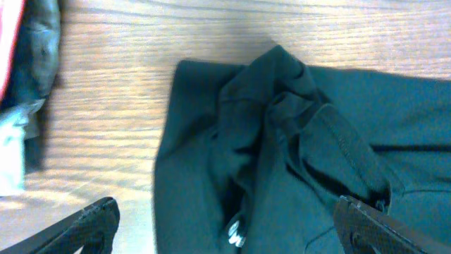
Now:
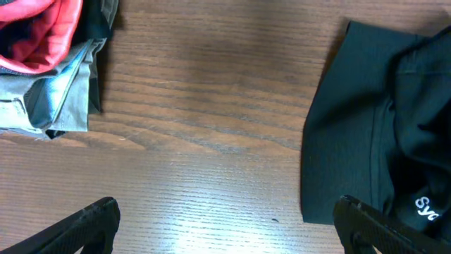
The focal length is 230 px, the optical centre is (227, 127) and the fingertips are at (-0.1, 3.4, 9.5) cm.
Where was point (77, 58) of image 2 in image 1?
[7, 123]
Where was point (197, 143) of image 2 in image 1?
[139, 190]
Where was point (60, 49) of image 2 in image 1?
out of view
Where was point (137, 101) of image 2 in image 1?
[78, 155]
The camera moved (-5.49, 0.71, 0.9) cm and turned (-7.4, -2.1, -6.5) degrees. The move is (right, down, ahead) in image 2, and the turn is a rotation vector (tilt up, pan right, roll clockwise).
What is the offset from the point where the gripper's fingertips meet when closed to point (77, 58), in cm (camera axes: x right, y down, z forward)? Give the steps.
Same point in image 1: (7, 123)
Lens distortion: small
With the camera's turn undone = (7, 123) rotated by (7.4, 2.1, 6.5) degrees = (22, 70)
Disparity in x = 22 − 77 = -55 px
Pixels from centre = 22 − 227 = -205 px
Depth = (focal length × move right − pixels from centre × move ahead) / disparity = (230 × (-5.49) − (-205) × 0.9) / (-55) = (-1262.7 − (-184.5)) / (-55) = -1078.2 / (-55) = 19.6 cm
Right of the camera ≈ -13.0 cm
Down from the camera ≈ -6.0 cm
From the fingertips = (right, down, depth) − fingertips = (-13.0, -6.0, 19.6) − (-0.1, 3.4, 9.5) = (-12.9, -9.4, 10.1) cm
Is that point where the fingertips would close? no
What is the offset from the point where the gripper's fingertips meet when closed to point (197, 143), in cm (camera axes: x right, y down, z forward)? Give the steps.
Same point in image 1: (139, 190)
Lens distortion: small
With the camera's turn undone = (139, 190) rotated by (7.4, 2.1, 6.5) degrees = (146, 149)
Disparity in x = 146 − 197 = -51 px
Pixels from centre = 146 − 227 = -81 px
Depth = (focal length × move right − pixels from centre × move ahead) / disparity = (230 × (-5.49) − (-81) × 0.9) / (-51) = (-1262.7 − (-72.9)) / (-51) = -1189.8 / (-51) = 23.3 cm
Right of the camera = (x − centre x) × depth / focal length = (197 − 227) × 23.3 / 230 = -3.0 cm
Down from the camera = (y − centre y) × depth / focal length = (143 − 127) × 23.3 / 230 = 1.6 cm
From the fingertips = (right, down, depth) − fingertips = (-3.0, 1.6, 23.3) − (-0.1, 3.4, 9.5) = (-2.9, -1.8, 13.8) cm
Is that point where the fingertips would close? no
